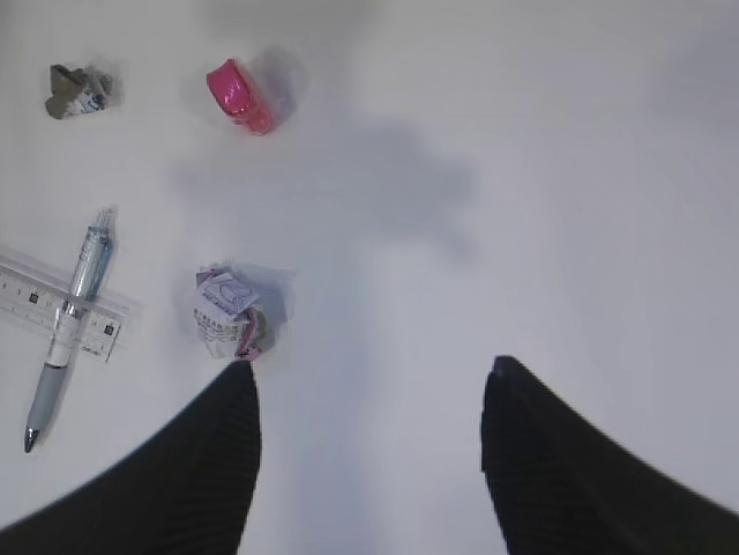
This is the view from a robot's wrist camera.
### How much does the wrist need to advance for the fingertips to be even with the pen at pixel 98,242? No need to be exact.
~21 centimeters

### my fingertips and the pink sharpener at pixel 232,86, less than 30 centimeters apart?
yes

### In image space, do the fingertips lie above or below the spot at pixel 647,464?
above

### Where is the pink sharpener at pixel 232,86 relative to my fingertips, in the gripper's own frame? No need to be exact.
7 centimeters to the left, then 3 centimeters up, then 21 centimeters forward

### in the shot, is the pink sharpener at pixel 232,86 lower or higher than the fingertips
higher

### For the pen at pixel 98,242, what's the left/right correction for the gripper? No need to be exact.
15 centimeters to the left

